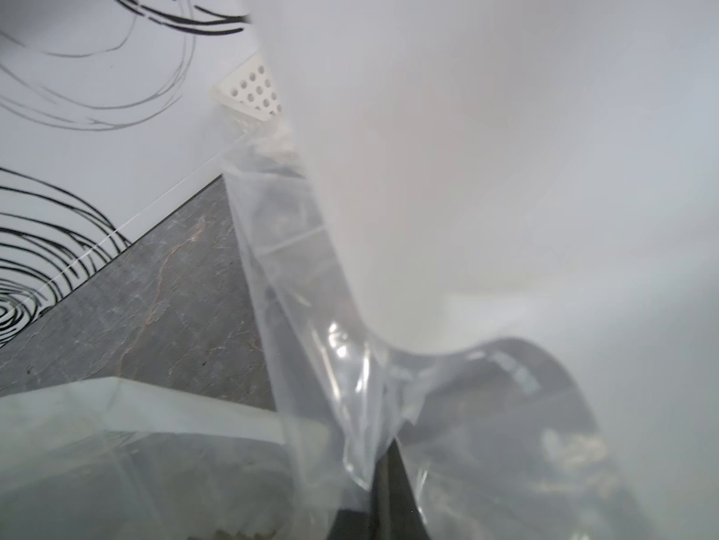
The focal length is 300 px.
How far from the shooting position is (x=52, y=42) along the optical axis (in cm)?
29.1

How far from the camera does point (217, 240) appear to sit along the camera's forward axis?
1.148 ft

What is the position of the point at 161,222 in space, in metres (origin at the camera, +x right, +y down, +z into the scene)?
(-0.257, -0.058, 0.408)

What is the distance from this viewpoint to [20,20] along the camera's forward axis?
0.900 ft

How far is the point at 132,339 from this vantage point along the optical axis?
0.311 m

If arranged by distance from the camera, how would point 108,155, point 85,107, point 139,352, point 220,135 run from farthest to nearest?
point 220,135 > point 108,155 > point 85,107 > point 139,352

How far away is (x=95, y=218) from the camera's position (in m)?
0.381

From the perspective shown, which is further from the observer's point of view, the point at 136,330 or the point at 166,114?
the point at 166,114

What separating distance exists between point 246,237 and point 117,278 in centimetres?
16.1

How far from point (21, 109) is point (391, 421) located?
16.66 inches

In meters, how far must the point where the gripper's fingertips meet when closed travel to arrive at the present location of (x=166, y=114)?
0.424

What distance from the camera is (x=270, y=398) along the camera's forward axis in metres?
0.245

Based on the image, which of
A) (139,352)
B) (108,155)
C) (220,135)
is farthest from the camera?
(220,135)

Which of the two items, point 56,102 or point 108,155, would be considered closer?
point 56,102

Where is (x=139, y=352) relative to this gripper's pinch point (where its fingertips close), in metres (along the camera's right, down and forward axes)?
(-0.217, 0.023, 0.207)

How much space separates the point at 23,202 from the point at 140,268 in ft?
0.395

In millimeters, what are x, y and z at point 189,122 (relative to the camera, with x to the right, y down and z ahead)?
(-211, -172, 390)

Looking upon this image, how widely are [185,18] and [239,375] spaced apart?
357 millimetres

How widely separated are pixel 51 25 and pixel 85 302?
249 millimetres

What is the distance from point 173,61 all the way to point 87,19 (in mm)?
70

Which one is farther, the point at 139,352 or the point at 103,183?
the point at 103,183

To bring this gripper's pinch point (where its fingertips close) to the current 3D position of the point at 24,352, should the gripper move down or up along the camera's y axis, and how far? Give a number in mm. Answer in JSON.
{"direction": "down", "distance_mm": 31}

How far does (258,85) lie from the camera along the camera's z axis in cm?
38.0

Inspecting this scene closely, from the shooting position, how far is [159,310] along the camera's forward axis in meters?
0.321

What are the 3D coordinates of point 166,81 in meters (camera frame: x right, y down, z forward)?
(-0.217, -0.200, 0.356)

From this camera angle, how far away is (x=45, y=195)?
1.120 feet
